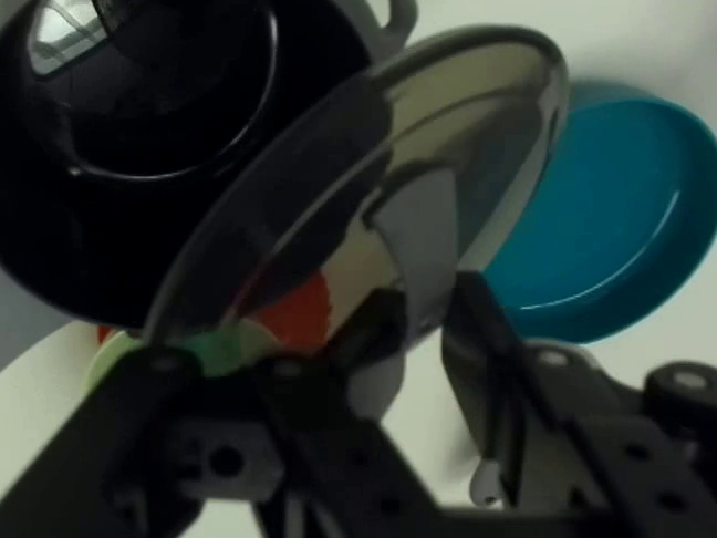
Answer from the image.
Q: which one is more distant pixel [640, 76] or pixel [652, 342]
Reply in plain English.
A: Pixel [652, 342] is farther.
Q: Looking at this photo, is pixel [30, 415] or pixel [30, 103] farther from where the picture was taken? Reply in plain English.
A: Pixel [30, 415] is further.
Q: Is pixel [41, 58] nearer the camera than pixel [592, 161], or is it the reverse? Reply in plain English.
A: That's pixel [41, 58].
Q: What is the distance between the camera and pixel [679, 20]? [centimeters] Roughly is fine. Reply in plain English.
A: That's 33 centimeters.
